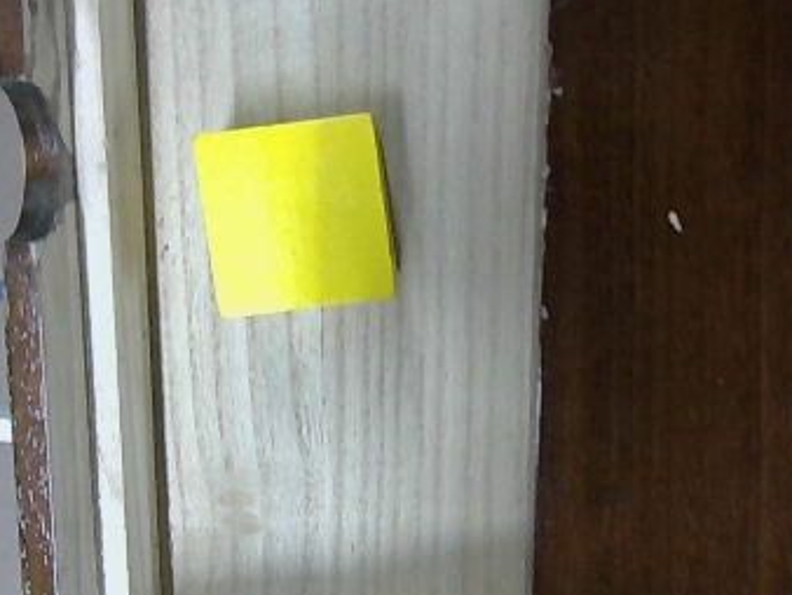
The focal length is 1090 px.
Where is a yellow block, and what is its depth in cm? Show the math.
Position in the image: (291, 190)
Edge pixels: (284, 125), (307, 304)
Size in pixels = sqrt((307 - 284)^2 + (304 - 125)^2) = 180 px
Actual size: about 4.8 cm
Distance from the camera = focal length * actual size / size in pixels = 1090 * 4.8 / 180 = 29.1 cm
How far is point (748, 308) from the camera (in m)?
0.26
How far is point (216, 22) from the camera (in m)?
0.33
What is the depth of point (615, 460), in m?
0.27
